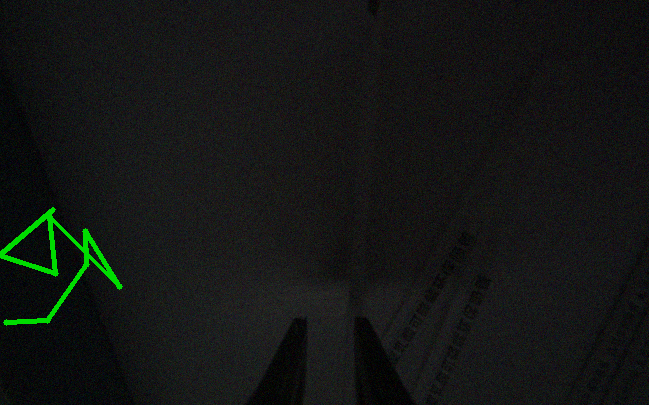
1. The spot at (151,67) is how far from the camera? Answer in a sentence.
Along the camera's viewing axis, the spot at (151,67) is 9.7 centimetres out.
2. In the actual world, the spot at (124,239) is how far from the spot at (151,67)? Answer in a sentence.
In the real scene, the spot at (124,239) and the spot at (151,67) are separated by 7.7 centimetres, point to point.
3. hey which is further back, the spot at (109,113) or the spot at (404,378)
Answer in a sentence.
Between the spot at (109,113) and the spot at (404,378), the one lying at greater depth is the spot at (404,378).
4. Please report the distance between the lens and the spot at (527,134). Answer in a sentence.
The camera sees the spot at (527,134) at a depth of 9.7 centimetres.
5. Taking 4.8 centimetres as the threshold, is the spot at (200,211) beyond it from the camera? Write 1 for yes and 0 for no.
1
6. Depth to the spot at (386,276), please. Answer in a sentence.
Judging by eye, the spot at (386,276) is 11.3 centimetres from the camera.
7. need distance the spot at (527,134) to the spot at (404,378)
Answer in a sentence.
Measured in 3D, the distance from the spot at (527,134) to the spot at (404,378) is 12.8 centimetres.
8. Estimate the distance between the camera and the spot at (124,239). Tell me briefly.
The depth of the spot at (124,239) is 11.3 centimetres.
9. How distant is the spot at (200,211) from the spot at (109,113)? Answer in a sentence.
The distance from the spot at (109,113) to the spot at (200,211) is 5.6 centimetres.
